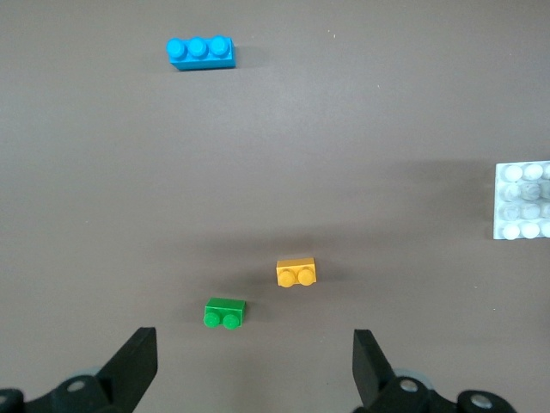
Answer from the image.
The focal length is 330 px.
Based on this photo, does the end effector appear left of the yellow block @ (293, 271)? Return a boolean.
true

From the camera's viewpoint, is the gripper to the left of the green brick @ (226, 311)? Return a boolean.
false

